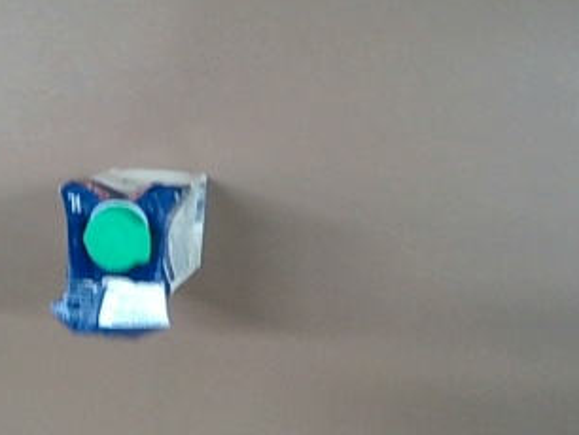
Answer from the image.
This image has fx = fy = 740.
More than 1.7 cm wide: is that true of the green cap?
yes
Depth of the green cap from the viewer? Use cm.
36.6
